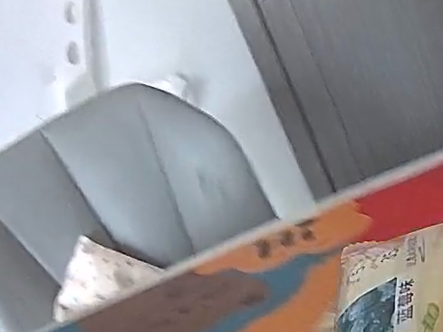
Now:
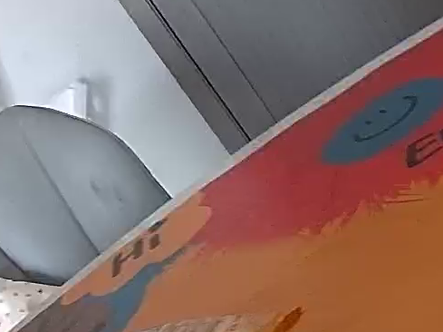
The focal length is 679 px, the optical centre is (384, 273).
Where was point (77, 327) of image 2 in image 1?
[225, 294]
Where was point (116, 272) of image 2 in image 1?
[264, 255]
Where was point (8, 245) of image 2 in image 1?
[104, 212]
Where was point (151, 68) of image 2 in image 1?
[248, 78]
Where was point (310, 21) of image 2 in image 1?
[407, 69]
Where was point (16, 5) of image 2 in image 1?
out of view
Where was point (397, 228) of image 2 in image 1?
out of view
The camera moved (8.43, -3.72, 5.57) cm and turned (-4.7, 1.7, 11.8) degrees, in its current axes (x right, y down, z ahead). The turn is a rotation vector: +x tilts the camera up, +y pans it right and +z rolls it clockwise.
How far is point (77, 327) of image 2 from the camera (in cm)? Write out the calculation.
Same point in image 1: (225, 294)
Lens distortion: too large to triangulate
Estimated depth ≈ 45.6 cm
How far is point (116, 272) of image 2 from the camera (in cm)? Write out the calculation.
Same point in image 1: (264, 255)
Lens distortion: too large to triangulate
Estimated depth ≈ 49.3 cm
